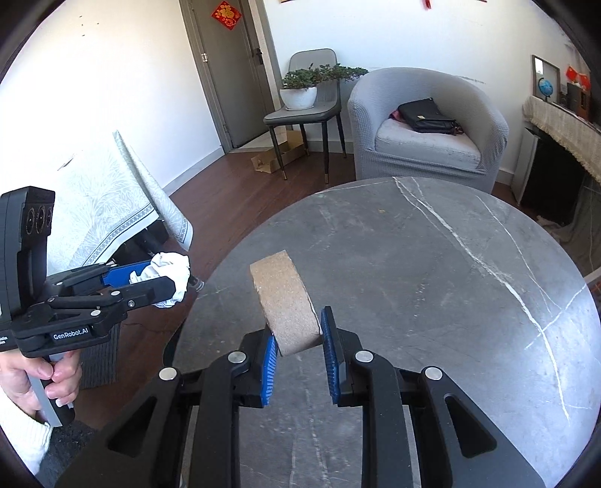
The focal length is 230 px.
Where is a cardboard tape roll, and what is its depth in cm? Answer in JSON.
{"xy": [289, 311], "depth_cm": 9.6}
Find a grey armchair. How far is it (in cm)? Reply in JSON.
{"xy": [387, 146], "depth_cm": 85.1}
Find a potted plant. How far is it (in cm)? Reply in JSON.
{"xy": [299, 85], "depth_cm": 98.5}
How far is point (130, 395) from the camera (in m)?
0.595
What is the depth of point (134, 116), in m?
1.234
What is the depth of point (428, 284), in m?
0.181
